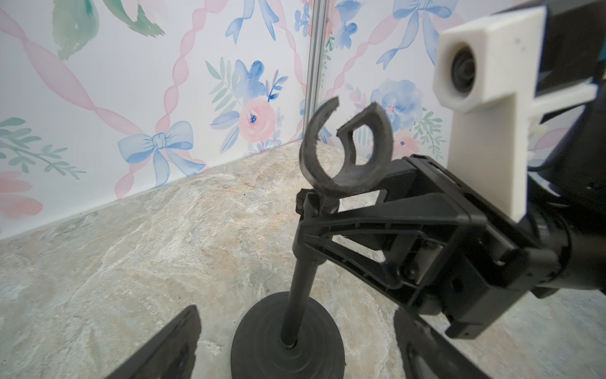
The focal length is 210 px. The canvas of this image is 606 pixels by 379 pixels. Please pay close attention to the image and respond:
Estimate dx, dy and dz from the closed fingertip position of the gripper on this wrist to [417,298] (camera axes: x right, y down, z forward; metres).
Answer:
(0.070, 0.009, 0.031)

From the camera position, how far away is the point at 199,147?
1.718ft

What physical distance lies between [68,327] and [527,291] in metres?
0.378

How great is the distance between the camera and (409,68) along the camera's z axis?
569 mm

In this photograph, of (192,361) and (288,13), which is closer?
(192,361)

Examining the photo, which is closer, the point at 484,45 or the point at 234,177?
the point at 484,45

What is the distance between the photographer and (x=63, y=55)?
30.8cm

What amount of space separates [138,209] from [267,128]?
414 millimetres

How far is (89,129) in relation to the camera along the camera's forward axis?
1.169 feet

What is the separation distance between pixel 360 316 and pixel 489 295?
0.186 metres

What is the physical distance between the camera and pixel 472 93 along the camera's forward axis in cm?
8.8

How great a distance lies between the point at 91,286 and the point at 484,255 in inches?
15.23

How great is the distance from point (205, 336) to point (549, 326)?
420 millimetres

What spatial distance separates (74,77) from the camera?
1.061ft

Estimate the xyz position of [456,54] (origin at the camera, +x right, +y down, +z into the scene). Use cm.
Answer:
(7.0, -5.8, 9.5)

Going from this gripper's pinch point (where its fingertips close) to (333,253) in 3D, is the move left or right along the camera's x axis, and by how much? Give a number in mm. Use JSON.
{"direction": "right", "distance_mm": 21}

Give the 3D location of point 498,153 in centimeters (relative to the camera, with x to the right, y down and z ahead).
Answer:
(9.5, -1.8, 10.1)

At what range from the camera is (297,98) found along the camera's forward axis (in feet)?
2.438

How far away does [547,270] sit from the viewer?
90mm

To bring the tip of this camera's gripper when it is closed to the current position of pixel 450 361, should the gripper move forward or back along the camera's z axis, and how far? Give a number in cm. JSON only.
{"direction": "back", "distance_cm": 3.2}

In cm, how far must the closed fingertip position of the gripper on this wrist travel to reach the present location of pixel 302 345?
14.5

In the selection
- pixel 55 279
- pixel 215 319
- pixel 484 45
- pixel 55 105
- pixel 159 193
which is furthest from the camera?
pixel 159 193

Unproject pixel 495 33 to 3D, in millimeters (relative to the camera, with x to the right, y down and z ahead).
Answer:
(70, -53, 75)

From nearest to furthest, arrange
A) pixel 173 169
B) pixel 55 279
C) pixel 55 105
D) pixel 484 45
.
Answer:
1. pixel 484 45
2. pixel 55 279
3. pixel 55 105
4. pixel 173 169

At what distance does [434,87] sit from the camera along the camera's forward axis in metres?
0.110

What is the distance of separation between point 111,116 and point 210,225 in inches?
9.96
